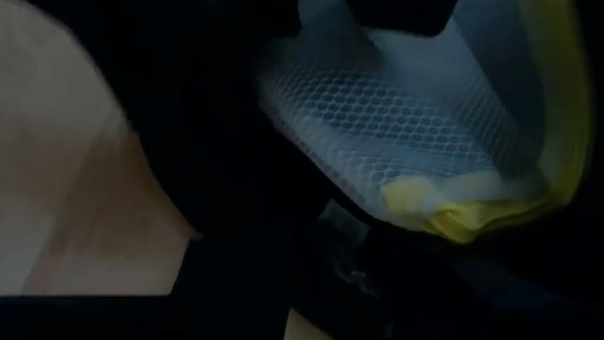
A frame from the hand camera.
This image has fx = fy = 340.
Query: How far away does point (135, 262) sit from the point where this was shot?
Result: It's roughly 17.1 centimetres from the lens.
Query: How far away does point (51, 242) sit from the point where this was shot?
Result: It's roughly 16.0 centimetres from the lens.
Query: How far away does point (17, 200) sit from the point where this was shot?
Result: It's roughly 16.1 centimetres from the lens.
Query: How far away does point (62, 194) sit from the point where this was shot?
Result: It's roughly 16.9 centimetres from the lens.
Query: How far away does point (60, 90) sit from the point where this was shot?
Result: It's roughly 18.8 centimetres from the lens.
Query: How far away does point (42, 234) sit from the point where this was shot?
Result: It's roughly 16.0 centimetres from the lens.
